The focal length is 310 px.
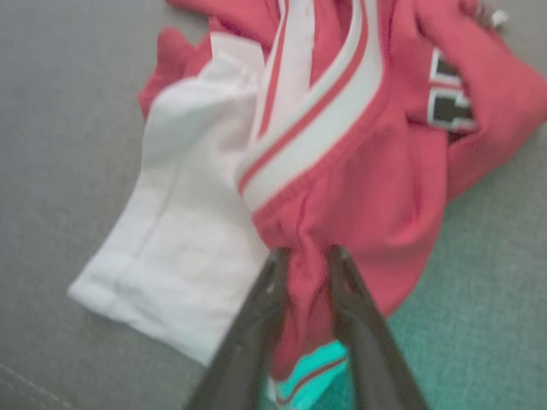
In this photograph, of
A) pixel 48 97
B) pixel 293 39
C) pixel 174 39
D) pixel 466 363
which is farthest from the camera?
pixel 48 97

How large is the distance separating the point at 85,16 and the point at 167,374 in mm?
228

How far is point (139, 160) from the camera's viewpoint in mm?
151

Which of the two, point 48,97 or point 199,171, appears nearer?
point 199,171

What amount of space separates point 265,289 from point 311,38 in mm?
99

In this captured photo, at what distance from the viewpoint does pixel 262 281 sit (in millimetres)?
82

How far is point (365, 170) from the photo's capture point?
0.102m

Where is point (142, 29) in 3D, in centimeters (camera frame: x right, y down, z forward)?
(-7.9, -10.6, 20.1)

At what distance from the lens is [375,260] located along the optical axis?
0.098 metres

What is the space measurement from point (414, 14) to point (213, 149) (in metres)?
0.097

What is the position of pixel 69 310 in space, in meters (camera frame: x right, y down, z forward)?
(-0.079, 0.042, 0.123)

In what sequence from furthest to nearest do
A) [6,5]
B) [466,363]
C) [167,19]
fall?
[6,5], [167,19], [466,363]

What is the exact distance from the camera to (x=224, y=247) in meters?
0.126

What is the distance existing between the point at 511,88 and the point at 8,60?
0.271m

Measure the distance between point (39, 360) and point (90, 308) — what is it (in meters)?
0.025

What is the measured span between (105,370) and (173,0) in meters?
0.215

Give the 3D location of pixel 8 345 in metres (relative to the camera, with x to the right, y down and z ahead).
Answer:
(-0.103, 0.054, 0.121)

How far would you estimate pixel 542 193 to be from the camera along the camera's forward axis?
119 mm

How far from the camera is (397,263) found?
9.9 centimetres

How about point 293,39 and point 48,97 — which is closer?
point 293,39

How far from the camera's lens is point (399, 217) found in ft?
0.324

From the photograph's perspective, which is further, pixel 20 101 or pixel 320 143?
pixel 20 101

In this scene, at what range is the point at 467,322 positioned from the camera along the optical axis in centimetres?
10.0
